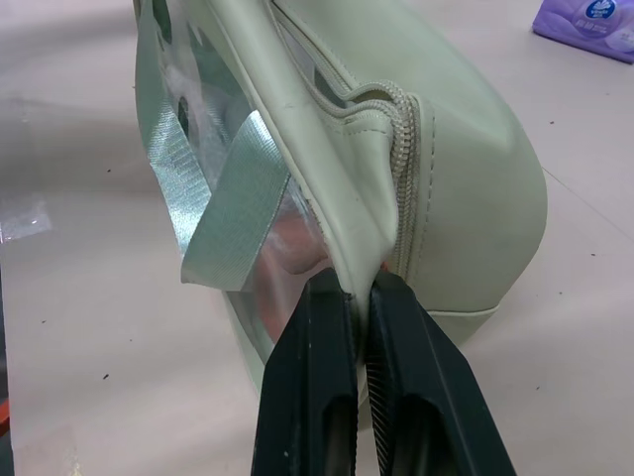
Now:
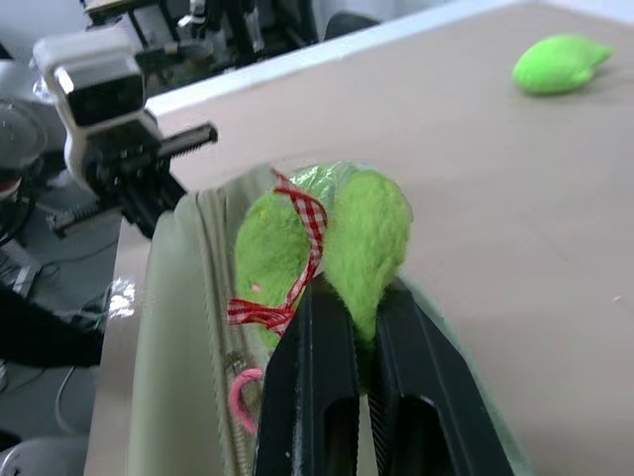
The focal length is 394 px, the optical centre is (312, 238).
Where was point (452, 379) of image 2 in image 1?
on the gripper
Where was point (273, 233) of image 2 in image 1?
out of view
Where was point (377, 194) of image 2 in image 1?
moved
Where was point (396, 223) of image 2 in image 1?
moved
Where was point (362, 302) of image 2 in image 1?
moved
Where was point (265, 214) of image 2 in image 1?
out of view
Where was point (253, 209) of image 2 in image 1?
out of view
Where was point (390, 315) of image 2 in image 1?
on the gripper
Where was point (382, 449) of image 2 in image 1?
on the gripper
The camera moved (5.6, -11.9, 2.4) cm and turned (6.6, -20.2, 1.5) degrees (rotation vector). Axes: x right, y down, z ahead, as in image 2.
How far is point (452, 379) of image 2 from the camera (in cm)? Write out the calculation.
Match in image 1: it moves with the camera, so can't triangulate
Depth by eye ≈ 6.3 cm
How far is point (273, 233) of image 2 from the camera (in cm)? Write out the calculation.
Match in image 1: out of view, so can't triangulate
Depth by eye ≈ 12.3 cm
